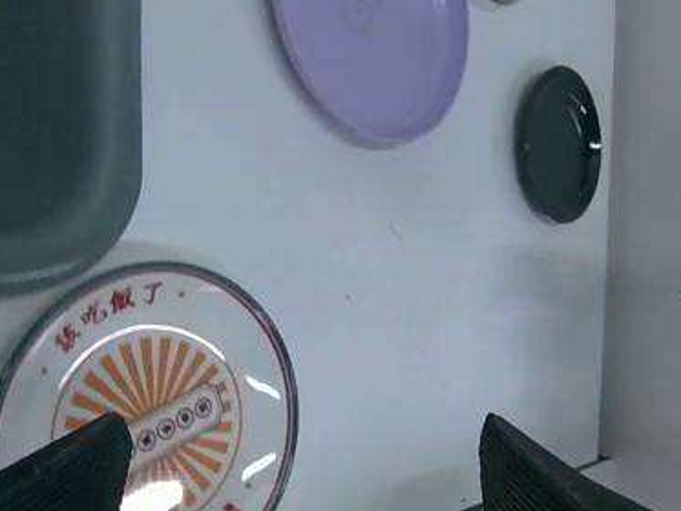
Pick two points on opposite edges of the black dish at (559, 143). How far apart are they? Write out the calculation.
True size ≈ 14.6 cm
Opposite edges: (557, 66), (557, 221)
Apparent size = 221 − 66 = 155 px
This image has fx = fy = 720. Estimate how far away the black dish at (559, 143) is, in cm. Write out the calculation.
Depth = focal length × true size ÷ apparent size = 720 × 14.6 ÷ 155 = 67.8 cm
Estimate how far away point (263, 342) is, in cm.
45.2
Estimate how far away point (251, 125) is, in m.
0.452
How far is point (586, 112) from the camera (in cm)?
72.0
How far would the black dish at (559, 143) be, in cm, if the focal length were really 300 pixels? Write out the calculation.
Depth = focal length × true size ÷ apparent size = 300 × 14.6 ÷ 155 = 28.3 cm
